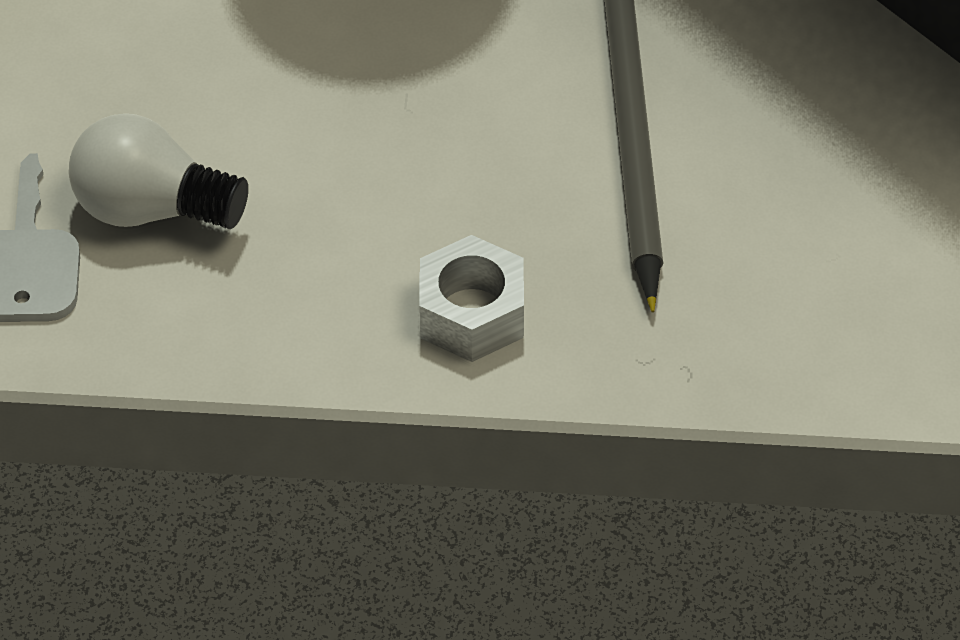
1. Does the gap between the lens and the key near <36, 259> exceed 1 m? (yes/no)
No
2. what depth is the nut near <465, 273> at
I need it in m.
0.820
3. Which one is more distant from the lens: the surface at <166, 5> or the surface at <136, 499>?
surface at <136, 499>
